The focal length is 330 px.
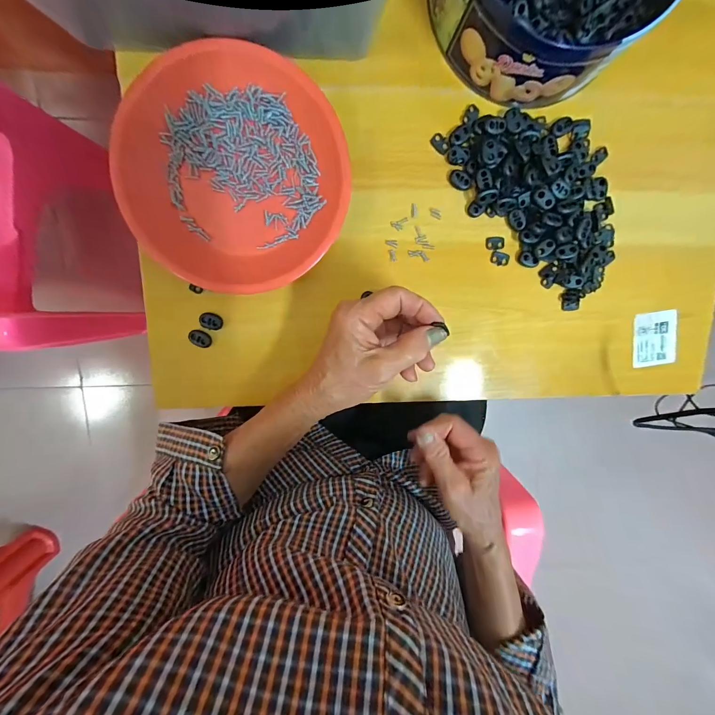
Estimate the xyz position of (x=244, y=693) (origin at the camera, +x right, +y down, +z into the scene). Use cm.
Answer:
(-5.1, 15.1, 14.7)

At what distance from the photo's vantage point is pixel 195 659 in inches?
5.98

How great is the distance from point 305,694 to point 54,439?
1.572 metres

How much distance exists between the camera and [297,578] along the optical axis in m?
0.225

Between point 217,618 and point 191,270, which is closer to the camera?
point 217,618

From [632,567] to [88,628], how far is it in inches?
56.14

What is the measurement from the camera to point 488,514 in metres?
0.297

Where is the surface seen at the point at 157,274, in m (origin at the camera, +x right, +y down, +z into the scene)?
(-0.186, -0.077, 0.306)

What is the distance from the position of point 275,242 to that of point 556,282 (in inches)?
11.27

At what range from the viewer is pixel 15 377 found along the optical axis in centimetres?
111.9

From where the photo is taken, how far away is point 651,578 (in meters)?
1.017

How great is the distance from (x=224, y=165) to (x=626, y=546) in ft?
4.753

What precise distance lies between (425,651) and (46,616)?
0.216m

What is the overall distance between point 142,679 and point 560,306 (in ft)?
1.366

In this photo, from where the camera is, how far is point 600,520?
3.414 ft

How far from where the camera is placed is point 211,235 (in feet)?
1.011

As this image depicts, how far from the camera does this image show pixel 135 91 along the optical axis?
0.849 feet

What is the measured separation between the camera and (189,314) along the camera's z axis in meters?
0.317

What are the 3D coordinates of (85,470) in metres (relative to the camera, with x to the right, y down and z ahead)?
(-1.120, 0.465, 1.354)

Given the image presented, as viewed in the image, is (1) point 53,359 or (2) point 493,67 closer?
(2) point 493,67

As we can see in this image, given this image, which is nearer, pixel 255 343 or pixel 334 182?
pixel 334 182

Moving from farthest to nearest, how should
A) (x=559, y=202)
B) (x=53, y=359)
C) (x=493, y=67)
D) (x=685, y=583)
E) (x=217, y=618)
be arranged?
(x=53, y=359) > (x=685, y=583) > (x=559, y=202) > (x=493, y=67) > (x=217, y=618)

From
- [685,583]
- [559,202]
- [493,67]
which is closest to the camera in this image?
[493,67]
